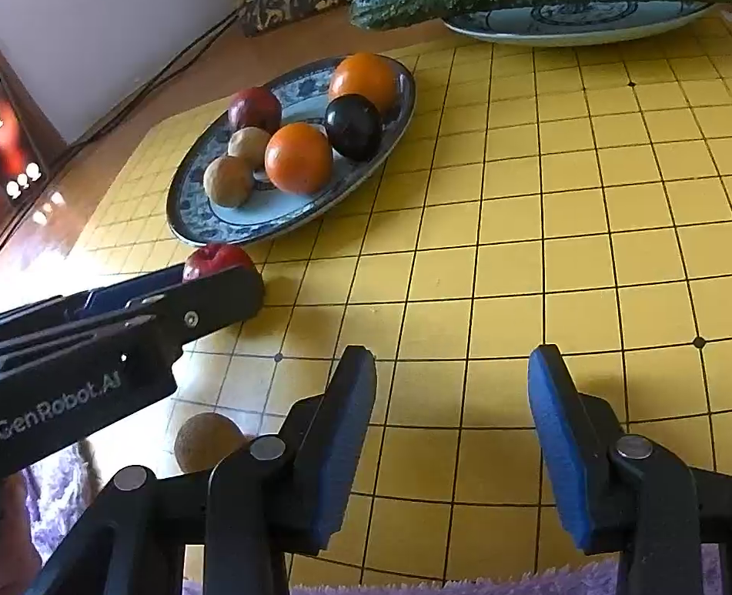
Point 111,290 lies at roughly 7 inches from the camera.
When point 128,202 and point 580,342 are compared by distance to the camera, the closer is point 580,342.
Measured from the camera, the closer of point 392,395 and point 465,108 is point 392,395.
